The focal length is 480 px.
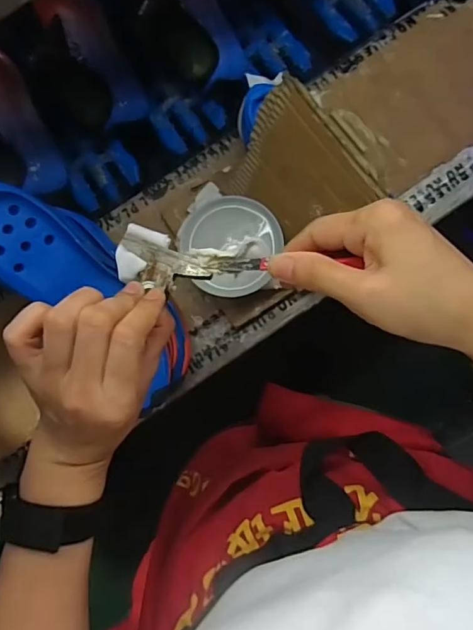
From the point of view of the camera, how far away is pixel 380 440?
0.37 metres

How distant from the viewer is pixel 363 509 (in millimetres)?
359

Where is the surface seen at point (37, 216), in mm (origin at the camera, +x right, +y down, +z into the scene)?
(-187, -93, 434)

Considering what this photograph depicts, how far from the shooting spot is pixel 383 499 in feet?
1.19

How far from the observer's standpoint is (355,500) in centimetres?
36.2

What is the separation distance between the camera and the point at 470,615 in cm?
17.6

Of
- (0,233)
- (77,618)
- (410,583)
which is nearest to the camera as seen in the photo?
(410,583)

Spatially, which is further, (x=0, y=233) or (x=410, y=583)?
(x=0, y=233)

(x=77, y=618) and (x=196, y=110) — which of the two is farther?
(x=196, y=110)

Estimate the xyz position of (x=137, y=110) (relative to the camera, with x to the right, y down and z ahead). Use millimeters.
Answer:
(-132, -273, 610)

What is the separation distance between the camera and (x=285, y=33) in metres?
0.63

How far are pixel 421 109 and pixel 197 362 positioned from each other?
41.8 centimetres

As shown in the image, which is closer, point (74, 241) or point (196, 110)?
point (74, 241)

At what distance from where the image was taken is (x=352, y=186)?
447mm

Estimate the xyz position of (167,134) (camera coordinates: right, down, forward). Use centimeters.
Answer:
(-9.4, -24.7, 62.7)

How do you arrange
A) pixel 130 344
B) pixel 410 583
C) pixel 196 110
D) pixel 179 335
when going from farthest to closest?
pixel 196 110
pixel 179 335
pixel 130 344
pixel 410 583

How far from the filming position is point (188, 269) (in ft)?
0.96

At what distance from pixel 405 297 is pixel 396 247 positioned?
25mm

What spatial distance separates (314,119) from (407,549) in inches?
14.32

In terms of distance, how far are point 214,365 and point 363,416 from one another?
18.2cm

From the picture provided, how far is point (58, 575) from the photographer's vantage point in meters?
0.29

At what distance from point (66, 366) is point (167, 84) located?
0.49 m

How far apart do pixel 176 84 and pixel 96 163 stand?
0.15 meters
